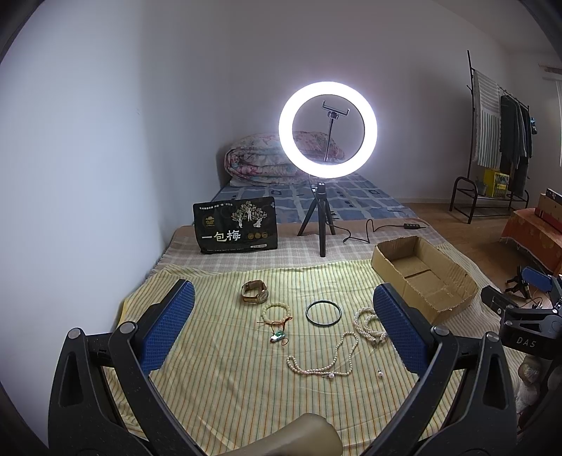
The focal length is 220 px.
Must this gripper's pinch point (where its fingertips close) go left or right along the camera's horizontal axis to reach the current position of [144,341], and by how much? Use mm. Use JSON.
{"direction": "left", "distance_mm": 51}

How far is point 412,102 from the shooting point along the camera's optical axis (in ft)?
4.967

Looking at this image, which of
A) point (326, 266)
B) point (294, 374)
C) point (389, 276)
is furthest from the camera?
point (326, 266)

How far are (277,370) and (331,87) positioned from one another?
0.601 meters

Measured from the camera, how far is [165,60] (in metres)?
0.507

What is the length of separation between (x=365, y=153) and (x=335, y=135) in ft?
4.235

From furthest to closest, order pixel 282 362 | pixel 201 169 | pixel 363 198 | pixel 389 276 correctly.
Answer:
1. pixel 363 198
2. pixel 201 169
3. pixel 389 276
4. pixel 282 362

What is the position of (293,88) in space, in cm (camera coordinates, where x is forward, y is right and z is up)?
(150.9, 9.8, 107.4)

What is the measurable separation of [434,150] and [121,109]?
93.77 inches

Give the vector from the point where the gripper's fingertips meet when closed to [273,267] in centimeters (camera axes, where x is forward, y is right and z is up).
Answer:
(41.4, -2.0, -8.4)

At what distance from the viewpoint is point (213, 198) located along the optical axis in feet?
3.936

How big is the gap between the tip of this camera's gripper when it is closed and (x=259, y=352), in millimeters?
267

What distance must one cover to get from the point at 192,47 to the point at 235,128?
935 millimetres

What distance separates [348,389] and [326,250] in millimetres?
412

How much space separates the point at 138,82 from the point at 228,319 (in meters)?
0.637

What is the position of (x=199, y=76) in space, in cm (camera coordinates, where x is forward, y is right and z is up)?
(83.7, -40.6, 71.2)

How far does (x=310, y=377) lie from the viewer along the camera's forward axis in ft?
0.891

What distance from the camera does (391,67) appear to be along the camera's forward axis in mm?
1383

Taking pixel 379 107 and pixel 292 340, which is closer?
pixel 292 340

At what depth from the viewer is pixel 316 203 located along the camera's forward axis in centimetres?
61.4

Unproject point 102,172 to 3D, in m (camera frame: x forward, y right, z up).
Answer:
(0.332, -0.379, 0.104)

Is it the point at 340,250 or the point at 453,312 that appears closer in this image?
the point at 453,312

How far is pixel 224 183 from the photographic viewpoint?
139.5cm

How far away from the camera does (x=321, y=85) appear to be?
0.444m

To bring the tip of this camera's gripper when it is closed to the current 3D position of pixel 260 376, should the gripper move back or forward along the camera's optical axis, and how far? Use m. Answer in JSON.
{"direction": "forward", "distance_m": 0.145}

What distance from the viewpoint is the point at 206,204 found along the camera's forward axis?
23.06 inches

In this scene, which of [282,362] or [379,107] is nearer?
[282,362]
